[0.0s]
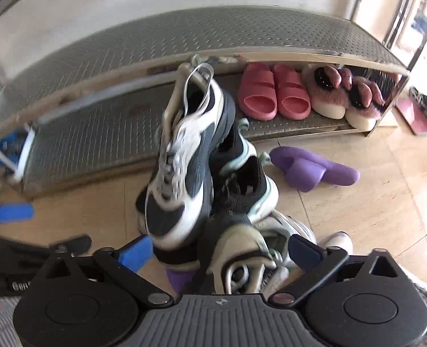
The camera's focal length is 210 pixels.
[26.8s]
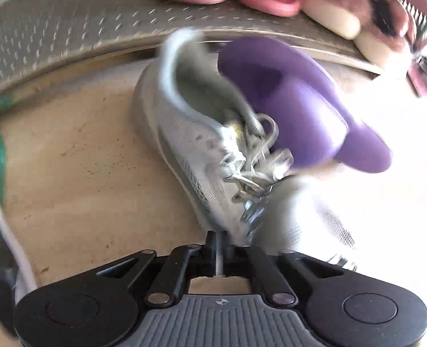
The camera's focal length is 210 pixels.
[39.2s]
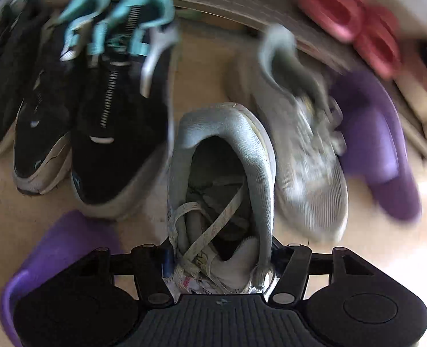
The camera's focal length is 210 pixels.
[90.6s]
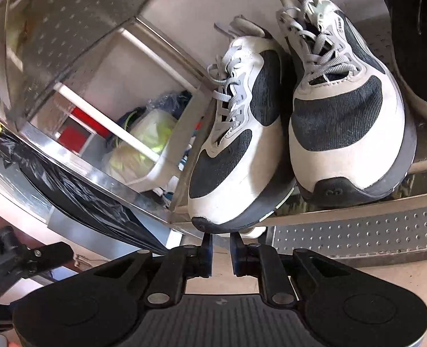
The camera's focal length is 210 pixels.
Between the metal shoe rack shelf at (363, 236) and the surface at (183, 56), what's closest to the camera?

The metal shoe rack shelf at (363, 236)

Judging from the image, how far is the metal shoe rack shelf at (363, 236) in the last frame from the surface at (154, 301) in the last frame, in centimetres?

Roughly 38.0 cm

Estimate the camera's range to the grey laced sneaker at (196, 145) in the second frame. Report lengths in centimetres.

Roughly 11.5 cm

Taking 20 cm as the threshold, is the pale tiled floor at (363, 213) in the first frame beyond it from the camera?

Yep

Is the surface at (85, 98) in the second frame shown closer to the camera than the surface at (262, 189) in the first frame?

Yep

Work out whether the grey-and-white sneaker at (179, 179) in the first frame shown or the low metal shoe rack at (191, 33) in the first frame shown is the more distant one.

The low metal shoe rack

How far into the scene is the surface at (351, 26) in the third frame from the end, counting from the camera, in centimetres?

Roughly 22.3 cm

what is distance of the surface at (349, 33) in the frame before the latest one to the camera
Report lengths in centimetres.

Roughly 20.1 cm

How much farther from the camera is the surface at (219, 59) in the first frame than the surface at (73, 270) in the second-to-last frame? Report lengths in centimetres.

24.9 cm

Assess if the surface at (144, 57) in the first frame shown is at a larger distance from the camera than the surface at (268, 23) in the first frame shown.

Nope

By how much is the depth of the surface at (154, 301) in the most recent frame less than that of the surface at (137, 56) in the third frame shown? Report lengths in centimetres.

7.9 cm

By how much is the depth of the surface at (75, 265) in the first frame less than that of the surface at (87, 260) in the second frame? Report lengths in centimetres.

8.3 cm

